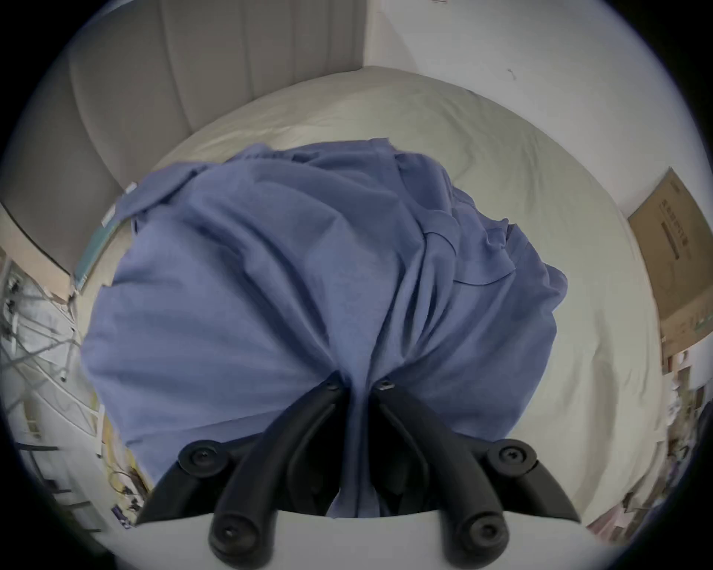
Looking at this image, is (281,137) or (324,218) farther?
(281,137)

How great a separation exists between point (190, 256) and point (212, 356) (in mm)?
64

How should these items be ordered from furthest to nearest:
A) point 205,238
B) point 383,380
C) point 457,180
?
point 457,180 > point 205,238 > point 383,380

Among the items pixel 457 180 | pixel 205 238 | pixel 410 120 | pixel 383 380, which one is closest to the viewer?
pixel 383 380

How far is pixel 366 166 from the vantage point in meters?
0.16

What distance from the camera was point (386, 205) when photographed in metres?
0.14

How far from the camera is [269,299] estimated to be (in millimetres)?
114

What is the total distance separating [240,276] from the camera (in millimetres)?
116

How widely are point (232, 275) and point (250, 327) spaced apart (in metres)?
0.04

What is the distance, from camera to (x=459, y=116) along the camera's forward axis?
32.6 cm

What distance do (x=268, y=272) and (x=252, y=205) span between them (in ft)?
0.17

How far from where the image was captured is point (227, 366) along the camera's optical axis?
10.0 cm

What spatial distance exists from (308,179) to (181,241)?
0.10 m

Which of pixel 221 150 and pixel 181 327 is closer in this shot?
pixel 181 327

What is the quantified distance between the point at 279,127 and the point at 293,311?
280 mm

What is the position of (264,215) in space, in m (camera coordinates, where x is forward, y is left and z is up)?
(0.123, 0.059, 0.046)

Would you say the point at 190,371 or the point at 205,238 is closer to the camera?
the point at 190,371

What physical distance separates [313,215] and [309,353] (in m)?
0.08

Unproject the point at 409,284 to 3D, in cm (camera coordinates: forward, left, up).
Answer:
(11.8, -3.0, 0.1)

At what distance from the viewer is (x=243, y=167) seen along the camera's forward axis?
133mm

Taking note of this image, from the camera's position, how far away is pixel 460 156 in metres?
0.23

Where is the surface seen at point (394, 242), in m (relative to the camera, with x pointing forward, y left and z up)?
(0.131, -0.024, 0.027)

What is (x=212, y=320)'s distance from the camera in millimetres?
103
